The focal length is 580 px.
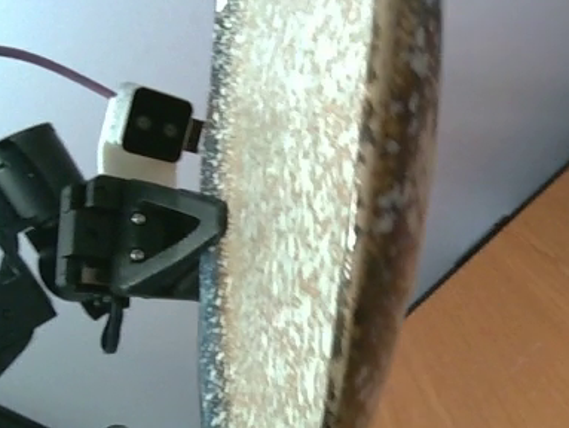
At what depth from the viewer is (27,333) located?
39.6cm

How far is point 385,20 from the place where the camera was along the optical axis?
2.81 inches

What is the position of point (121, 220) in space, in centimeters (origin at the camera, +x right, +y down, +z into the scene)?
(-9.4, 0.4, 35.1)

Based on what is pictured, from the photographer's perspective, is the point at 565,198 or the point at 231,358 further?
the point at 565,198

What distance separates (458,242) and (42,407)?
58.0 centimetres

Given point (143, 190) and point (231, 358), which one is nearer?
point (231, 358)

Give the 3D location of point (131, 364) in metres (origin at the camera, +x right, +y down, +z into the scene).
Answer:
(-0.195, 0.195, 0.763)

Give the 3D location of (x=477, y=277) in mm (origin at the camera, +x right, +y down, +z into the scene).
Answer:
(206, 67, 599)

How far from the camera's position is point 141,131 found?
37.0cm

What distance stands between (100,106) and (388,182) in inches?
22.93

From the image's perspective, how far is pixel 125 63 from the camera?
59.5cm

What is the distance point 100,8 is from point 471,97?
38.9cm

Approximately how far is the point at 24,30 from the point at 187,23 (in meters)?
0.149

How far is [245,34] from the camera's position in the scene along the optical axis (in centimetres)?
26.7

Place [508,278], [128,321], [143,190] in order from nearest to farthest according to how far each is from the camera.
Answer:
1. [143,190]
2. [508,278]
3. [128,321]

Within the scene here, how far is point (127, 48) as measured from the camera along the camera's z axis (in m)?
0.590

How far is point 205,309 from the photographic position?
31.1 centimetres

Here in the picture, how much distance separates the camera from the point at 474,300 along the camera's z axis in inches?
22.84

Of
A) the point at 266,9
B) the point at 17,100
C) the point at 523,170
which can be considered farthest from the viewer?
the point at 523,170

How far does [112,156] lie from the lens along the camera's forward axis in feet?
1.202

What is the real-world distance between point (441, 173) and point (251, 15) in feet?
1.528

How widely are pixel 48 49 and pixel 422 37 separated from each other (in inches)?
22.90

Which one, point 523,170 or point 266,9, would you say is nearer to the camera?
point 266,9
